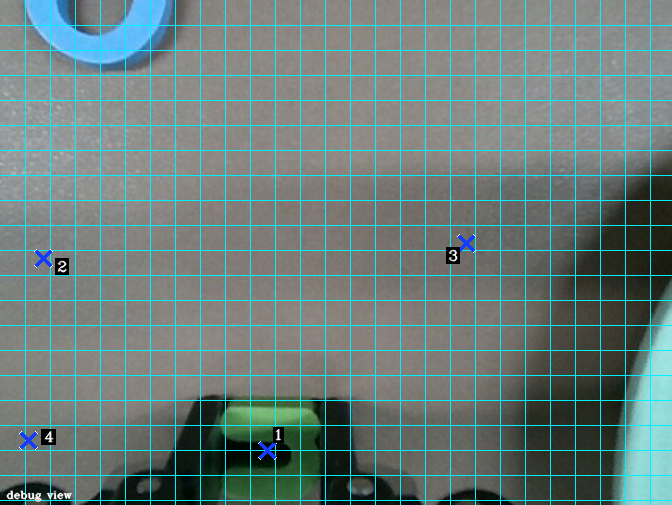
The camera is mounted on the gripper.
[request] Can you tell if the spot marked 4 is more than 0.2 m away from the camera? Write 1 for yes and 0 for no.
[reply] 0
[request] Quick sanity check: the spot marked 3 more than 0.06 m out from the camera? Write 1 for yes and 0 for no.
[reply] 1
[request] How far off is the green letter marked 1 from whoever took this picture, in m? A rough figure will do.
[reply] Approx. 0.16 m.
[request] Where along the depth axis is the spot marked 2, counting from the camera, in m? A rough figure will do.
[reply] Approx. 0.15 m.
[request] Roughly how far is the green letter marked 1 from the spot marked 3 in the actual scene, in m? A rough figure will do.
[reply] Approx. 0.07 m.
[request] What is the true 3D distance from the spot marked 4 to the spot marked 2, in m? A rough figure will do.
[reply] Approx. 0.05 m.
